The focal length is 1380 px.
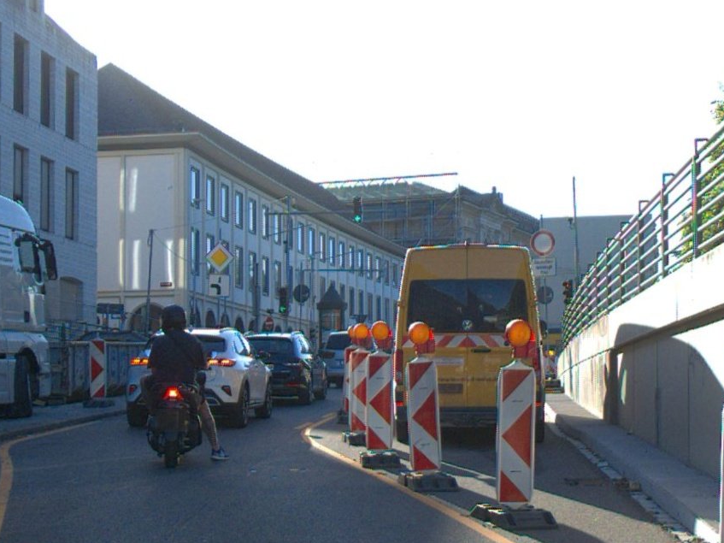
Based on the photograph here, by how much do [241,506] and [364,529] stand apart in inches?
62.9

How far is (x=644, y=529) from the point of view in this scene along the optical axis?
1042cm

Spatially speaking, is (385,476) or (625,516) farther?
(385,476)

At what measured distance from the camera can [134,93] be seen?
72.6 m

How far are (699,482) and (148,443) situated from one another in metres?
8.19

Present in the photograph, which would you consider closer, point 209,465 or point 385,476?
point 385,476

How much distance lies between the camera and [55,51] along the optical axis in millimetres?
52101

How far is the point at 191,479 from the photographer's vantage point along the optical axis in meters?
13.7

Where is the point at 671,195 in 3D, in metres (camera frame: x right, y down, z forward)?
(3.50, -0.81, 15.63)

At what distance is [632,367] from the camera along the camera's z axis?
59.7 ft

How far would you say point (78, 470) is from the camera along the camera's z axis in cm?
1461

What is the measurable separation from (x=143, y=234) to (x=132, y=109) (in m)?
7.23

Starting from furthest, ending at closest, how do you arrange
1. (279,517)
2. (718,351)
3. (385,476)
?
(385,476)
(718,351)
(279,517)

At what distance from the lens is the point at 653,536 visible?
10098 millimetres

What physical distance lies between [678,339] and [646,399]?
2.41 m

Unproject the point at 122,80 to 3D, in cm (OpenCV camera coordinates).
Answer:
(-1266, -958, 7347)

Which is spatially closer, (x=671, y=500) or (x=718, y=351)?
(x=671, y=500)

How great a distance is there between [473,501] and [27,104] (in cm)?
4024

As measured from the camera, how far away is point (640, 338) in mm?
17040

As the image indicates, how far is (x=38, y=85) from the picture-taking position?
5015cm

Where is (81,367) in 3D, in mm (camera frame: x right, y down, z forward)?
(-5942, 1937, 29181)

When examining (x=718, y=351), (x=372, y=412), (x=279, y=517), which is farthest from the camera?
(x=372, y=412)

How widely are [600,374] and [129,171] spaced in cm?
4974
